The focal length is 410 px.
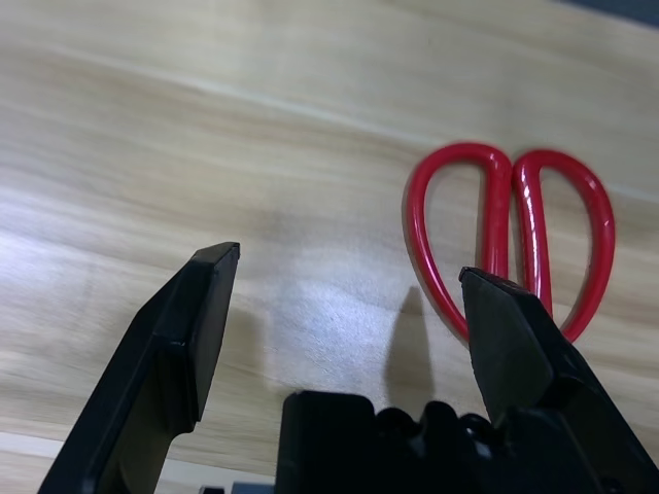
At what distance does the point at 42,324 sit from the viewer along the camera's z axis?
0.138 meters

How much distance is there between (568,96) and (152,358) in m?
0.194

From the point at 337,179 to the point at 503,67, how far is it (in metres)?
0.094

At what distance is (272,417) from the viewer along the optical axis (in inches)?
5.27

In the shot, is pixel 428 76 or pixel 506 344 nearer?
pixel 506 344

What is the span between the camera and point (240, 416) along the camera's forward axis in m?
0.133

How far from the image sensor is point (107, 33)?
0.170m

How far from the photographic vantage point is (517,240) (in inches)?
6.33

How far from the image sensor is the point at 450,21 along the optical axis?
0.183 metres

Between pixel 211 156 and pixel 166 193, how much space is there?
0.074 ft

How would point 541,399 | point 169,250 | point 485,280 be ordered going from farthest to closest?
point 169,250 > point 485,280 > point 541,399

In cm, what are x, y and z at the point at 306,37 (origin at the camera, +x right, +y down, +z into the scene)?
(-0.8, -9.3, 17.6)

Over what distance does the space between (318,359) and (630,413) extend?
0.369ft

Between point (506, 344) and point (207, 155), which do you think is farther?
point (207, 155)

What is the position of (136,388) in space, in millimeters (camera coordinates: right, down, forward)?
(-32, 23, 69)

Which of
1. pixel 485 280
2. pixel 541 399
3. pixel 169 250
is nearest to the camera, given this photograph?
pixel 541 399

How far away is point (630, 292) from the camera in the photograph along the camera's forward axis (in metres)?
0.154

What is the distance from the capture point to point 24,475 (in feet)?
0.409

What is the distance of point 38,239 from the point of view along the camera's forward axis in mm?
145

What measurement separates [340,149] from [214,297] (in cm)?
8.9

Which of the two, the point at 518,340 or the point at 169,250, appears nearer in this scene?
the point at 518,340

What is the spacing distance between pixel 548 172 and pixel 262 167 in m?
0.117

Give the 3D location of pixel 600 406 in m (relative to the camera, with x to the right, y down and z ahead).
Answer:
(0.048, 0.027, 0.070)
